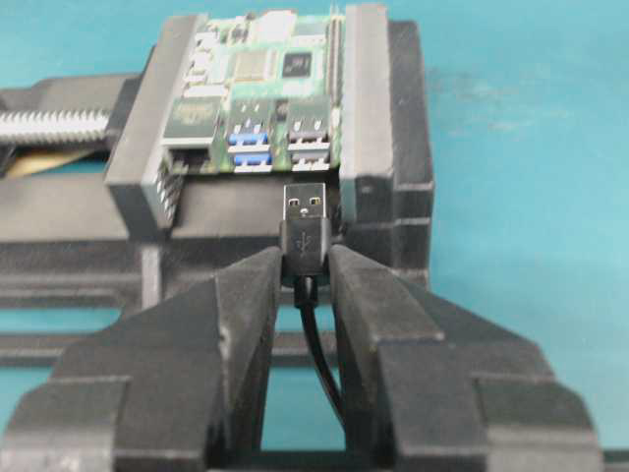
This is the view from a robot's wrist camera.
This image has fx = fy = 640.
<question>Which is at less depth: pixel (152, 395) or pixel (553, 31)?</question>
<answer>Pixel (152, 395).</answer>
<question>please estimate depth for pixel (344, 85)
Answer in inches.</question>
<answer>It's roughly 8.7 in from the lens.</answer>
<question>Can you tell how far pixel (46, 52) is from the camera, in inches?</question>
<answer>Its depth is about 14.3 in.</answer>
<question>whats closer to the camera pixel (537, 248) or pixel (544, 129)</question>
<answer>I'd say pixel (537, 248).</answer>
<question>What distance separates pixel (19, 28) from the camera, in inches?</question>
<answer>The camera is 15.2 in from pixel (19, 28).</answer>
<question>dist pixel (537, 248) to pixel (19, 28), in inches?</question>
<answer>They're about 13.0 in apart.</answer>
